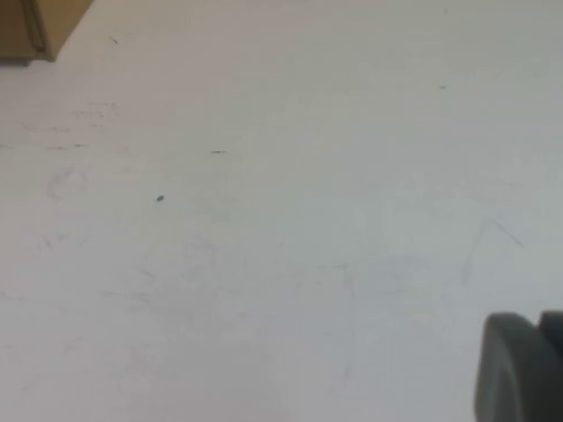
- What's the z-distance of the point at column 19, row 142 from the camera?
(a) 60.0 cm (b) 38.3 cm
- (b)
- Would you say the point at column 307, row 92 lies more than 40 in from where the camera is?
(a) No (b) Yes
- (a)
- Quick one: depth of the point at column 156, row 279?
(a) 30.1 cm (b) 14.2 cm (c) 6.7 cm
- (a)
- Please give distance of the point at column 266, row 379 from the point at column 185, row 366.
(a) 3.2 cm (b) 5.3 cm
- (a)
